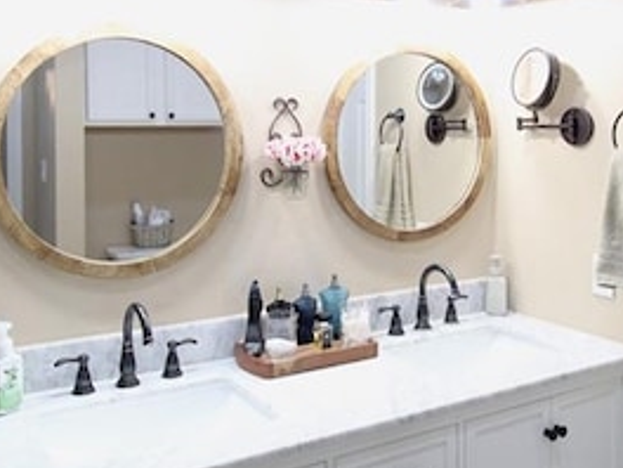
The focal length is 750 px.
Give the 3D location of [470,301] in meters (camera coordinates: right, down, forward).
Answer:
(0.54, 0.22, 2.53)

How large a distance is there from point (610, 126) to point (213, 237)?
1.18 meters

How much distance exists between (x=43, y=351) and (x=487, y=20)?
67.5 inches

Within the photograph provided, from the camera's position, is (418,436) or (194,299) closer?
(418,436)

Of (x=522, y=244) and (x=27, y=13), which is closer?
(x=27, y=13)

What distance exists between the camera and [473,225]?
8.33ft

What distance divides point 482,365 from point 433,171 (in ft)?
2.06

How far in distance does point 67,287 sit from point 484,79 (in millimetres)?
1492

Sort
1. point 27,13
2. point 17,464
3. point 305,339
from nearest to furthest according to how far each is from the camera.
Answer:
1. point 17,464
2. point 27,13
3. point 305,339

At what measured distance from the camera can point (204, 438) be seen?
1.62m

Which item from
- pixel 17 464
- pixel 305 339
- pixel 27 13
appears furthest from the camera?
pixel 305 339

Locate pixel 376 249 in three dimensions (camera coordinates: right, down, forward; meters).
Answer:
(0.21, 0.04, 2.37)

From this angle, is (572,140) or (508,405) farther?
(572,140)

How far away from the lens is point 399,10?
2.33 m

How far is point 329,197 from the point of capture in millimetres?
2268

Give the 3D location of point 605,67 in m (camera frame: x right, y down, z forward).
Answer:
(0.86, -0.49, 2.12)

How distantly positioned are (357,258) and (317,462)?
83 centimetres

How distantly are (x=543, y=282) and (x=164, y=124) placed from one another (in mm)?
1297

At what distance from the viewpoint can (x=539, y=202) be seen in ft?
7.84

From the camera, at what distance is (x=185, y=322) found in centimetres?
207

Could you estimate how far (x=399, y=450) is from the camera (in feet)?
5.70

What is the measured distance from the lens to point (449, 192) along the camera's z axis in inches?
97.8

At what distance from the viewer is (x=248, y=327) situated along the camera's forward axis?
2.10m
